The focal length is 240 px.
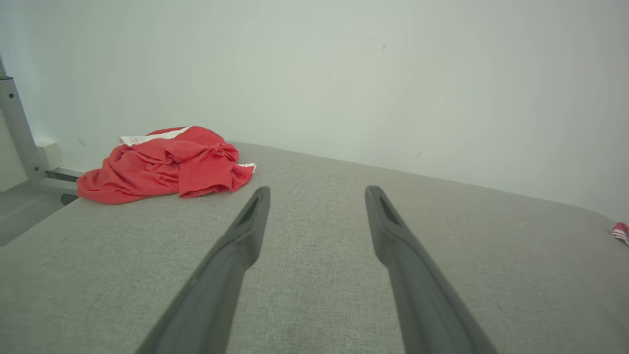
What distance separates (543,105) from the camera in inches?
24.47

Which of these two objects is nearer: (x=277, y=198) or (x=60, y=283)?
(x=60, y=283)

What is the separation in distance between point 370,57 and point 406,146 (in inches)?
10.27

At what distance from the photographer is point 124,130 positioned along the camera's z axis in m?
0.706

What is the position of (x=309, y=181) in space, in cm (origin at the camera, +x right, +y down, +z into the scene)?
(-1.0, -0.9, 38.6)

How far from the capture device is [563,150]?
0.667 metres

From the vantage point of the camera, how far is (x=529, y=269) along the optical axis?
0.289 m

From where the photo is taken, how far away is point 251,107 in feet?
2.178

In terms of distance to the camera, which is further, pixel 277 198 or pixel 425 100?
pixel 425 100

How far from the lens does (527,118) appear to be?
2.094ft

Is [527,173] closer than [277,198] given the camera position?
No

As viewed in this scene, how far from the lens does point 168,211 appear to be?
0.923 ft

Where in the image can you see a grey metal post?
(17, 127)

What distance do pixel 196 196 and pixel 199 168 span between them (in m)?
0.043

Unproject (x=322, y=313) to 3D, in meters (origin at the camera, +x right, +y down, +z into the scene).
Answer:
(0.006, 0.110, 0.206)

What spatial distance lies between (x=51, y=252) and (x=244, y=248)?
0.274 meters

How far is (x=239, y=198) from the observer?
0.319m

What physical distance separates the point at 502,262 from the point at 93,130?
1.059 m
